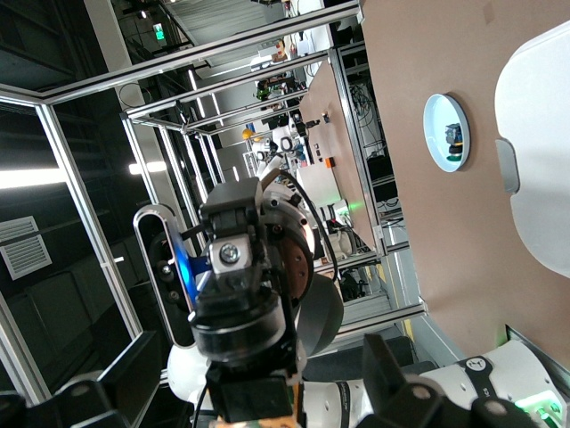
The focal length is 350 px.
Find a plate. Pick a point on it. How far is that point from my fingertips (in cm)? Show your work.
Where the fingertips would meet: at (264, 341), depth: about 16.4 cm
Plate: at (443, 116), depth: about 78.5 cm
Forward = object depth - fingertip depth = 78.5 - 16.4 = 62.1 cm
Right of the fingertips: about 37.0 cm
Down from the fingertips: about -28.7 cm
Straight-line distance = sqrt(forward^2 + right^2 + down^2) = sqrt(62.1^2 + 37.0^2 + (-28.7)^2) = 77.8 cm
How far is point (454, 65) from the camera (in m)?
0.709
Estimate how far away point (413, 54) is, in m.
0.877
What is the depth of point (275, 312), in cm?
15.1
